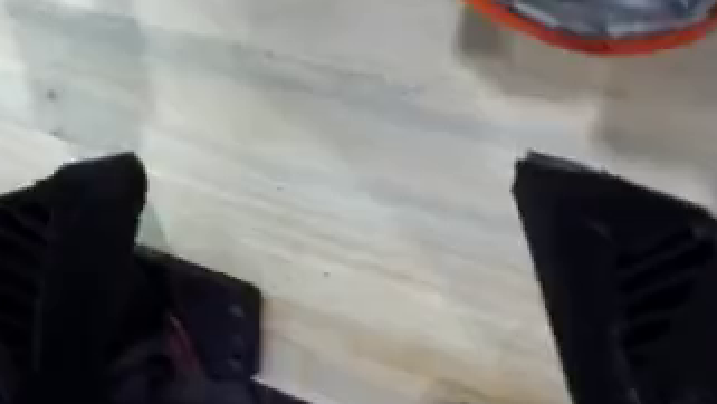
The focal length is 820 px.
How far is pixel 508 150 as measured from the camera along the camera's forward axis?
40.8 centimetres

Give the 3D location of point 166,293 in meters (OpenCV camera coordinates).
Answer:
(-0.124, 0.058, 0.528)

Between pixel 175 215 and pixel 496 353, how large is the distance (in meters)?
0.213

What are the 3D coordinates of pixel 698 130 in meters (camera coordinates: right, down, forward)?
(0.150, -0.032, 0.368)

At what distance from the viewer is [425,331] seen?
47.0cm

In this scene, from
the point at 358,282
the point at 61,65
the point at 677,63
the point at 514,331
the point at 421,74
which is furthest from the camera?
the point at 61,65

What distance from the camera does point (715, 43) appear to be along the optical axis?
0.351 metres

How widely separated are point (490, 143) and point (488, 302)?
0.089 m

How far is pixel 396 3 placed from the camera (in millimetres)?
402

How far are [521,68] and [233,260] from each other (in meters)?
0.221

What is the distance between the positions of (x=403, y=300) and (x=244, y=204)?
109 millimetres

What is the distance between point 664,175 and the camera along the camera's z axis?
381 mm

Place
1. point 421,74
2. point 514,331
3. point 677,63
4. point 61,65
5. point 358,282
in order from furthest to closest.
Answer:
point 61,65 → point 358,282 → point 514,331 → point 421,74 → point 677,63

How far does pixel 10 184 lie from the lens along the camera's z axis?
572mm

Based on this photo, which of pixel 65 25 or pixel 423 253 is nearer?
pixel 423 253

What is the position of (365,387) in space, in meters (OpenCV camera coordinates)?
(0.003, 0.110, 0.504)

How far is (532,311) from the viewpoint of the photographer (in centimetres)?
43.7

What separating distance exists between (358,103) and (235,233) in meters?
0.124

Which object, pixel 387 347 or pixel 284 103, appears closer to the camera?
pixel 284 103

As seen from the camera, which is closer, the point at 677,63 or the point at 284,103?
the point at 677,63

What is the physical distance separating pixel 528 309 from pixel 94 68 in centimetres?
29.5

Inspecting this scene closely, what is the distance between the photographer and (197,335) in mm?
530

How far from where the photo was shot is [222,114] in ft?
1.550
